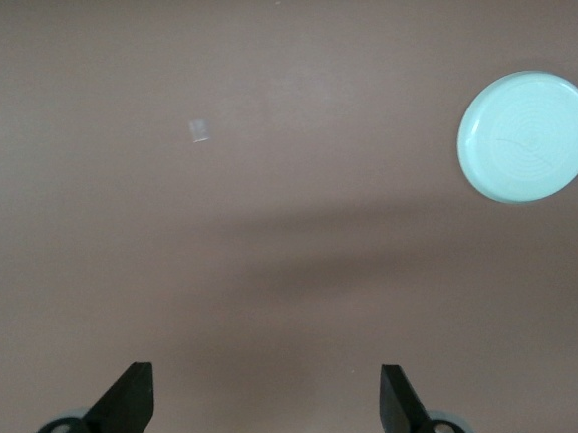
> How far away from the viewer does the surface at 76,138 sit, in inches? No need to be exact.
22 in
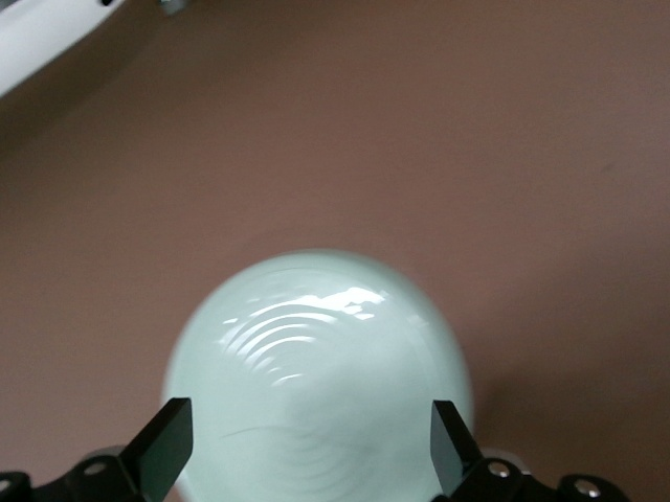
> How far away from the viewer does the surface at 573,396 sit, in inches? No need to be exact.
8 in
